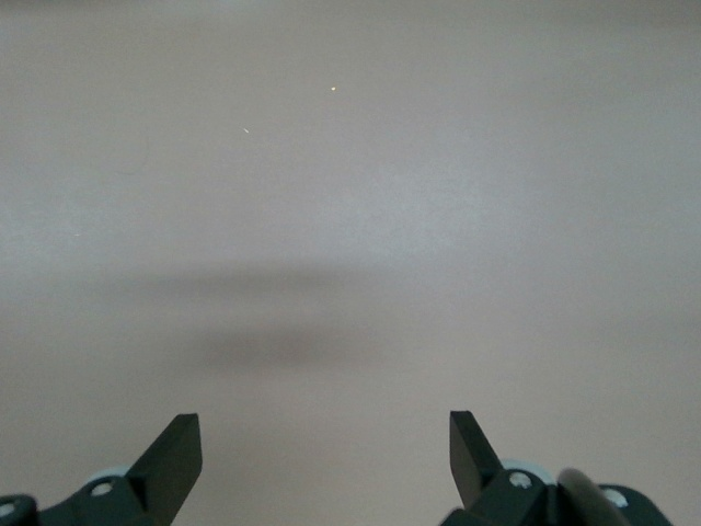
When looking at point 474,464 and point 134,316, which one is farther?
point 134,316

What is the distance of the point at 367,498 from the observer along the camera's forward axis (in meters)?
0.529

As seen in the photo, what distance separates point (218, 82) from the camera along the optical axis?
49.7cm

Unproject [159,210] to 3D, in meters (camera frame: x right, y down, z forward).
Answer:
(-0.232, -0.064, 0.505)

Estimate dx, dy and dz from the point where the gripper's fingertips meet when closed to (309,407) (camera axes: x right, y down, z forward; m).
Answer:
(-0.043, 0.116, 0.358)

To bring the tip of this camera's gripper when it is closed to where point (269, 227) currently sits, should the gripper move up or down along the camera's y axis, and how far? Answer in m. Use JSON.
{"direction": "up", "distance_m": 0.104}

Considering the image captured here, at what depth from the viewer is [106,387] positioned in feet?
1.698

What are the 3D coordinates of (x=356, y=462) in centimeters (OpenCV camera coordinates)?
(0.4, 24.7, 52.6)

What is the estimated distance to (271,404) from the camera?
1.709 feet

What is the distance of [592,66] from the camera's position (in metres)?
0.499

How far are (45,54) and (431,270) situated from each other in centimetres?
52.1

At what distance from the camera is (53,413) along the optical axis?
51.9 cm

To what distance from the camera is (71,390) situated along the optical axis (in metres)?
0.517

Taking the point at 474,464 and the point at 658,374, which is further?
the point at 658,374

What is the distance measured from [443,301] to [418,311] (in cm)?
3.2

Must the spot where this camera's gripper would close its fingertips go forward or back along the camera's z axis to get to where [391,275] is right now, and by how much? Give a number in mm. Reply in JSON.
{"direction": "forward", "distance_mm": 350}

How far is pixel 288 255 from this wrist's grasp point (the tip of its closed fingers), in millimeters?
360

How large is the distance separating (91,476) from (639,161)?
77.5 cm

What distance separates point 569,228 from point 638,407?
0.795 feet

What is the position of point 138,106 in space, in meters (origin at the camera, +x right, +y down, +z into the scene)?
(-0.254, -0.187, 0.497)

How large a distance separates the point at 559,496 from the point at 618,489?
0.014 m

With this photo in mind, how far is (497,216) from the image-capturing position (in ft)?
1.674

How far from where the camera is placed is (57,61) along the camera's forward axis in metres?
0.493

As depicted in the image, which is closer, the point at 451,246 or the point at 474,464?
the point at 474,464

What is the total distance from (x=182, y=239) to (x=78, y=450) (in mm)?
296
